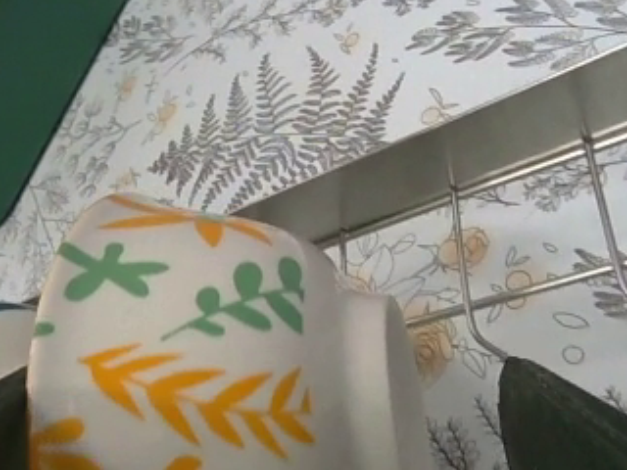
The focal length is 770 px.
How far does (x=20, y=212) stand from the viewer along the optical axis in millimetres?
491

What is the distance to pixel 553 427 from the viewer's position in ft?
0.385

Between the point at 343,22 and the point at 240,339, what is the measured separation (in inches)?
10.70

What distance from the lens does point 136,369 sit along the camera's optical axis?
12.3cm

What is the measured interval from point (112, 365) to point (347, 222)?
0.409 feet

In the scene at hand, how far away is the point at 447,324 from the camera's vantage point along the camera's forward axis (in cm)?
26.2

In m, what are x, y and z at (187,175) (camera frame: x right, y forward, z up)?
(-0.065, 0.395, 0.030)

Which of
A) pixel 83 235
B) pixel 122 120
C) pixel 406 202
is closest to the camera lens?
pixel 83 235

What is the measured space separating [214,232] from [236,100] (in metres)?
0.263

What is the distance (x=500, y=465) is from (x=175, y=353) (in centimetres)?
13.9

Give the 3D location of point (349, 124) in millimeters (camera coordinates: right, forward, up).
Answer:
(15, 338, 48)

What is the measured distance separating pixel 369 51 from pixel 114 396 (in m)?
0.261

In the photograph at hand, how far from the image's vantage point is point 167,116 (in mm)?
432

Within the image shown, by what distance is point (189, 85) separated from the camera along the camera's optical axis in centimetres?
43.2

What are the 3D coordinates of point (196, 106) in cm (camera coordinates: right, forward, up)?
(-6.3, 41.8, 6.9)

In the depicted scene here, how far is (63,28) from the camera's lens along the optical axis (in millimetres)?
496

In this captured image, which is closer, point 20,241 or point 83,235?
point 83,235

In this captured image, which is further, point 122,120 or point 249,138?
point 122,120

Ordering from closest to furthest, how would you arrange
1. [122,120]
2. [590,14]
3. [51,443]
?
1. [51,443]
2. [590,14]
3. [122,120]

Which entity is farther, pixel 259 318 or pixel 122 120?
pixel 122 120

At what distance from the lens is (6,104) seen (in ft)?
1.565

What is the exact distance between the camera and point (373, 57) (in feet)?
1.141

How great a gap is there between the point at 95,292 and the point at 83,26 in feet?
1.383
